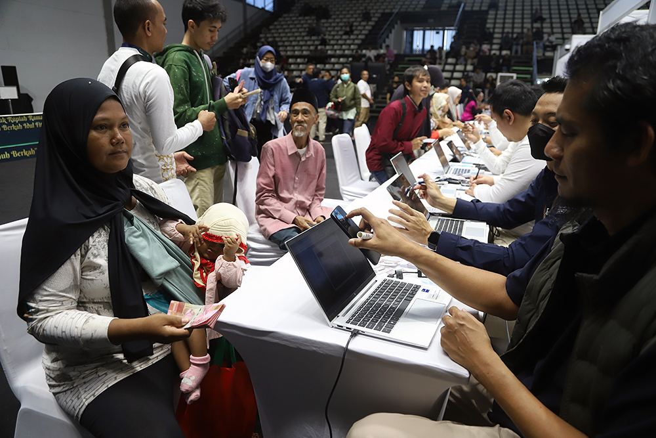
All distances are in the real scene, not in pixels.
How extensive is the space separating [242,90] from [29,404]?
1914 millimetres

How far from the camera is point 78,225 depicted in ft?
3.73

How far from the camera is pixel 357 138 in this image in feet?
13.9

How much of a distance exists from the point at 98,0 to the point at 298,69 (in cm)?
716

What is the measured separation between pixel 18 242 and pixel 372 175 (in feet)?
10.7

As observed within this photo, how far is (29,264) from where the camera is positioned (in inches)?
42.4

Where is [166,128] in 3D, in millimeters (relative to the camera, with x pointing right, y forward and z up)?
(-756, 1916, 423)

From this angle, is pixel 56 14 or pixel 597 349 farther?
pixel 56 14

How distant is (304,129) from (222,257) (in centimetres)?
125

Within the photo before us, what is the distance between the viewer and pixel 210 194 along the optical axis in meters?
2.61

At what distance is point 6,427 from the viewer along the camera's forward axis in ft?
5.23

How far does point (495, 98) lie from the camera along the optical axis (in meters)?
2.63

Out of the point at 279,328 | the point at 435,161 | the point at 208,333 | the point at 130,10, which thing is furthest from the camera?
the point at 435,161

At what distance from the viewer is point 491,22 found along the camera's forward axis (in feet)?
56.8

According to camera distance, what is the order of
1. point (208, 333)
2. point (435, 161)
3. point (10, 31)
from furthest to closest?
1. point (10, 31)
2. point (435, 161)
3. point (208, 333)

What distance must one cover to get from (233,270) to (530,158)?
5.84 ft

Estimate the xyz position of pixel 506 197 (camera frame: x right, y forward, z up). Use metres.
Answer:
(1.07, 2.46, 0.13)

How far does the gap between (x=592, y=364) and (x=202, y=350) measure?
1.08 metres

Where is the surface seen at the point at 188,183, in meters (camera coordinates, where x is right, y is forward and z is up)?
(-0.87, 2.55, 0.22)

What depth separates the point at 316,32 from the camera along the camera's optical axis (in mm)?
17688

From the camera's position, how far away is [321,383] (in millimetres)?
1221

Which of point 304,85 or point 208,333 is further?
point 304,85

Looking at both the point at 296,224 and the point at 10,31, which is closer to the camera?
the point at 296,224
